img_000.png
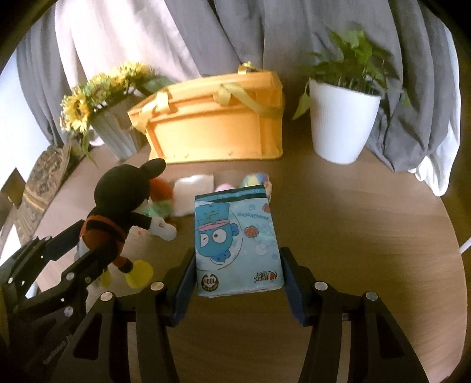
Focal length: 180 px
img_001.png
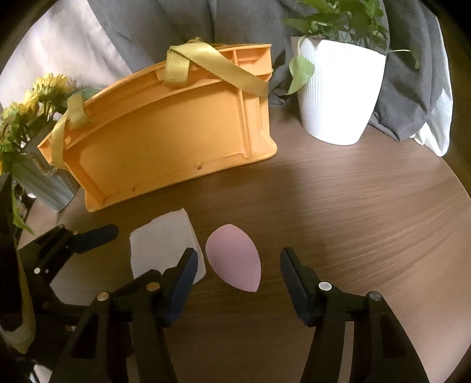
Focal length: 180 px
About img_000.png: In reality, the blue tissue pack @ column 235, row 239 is 48 millimeters wide.
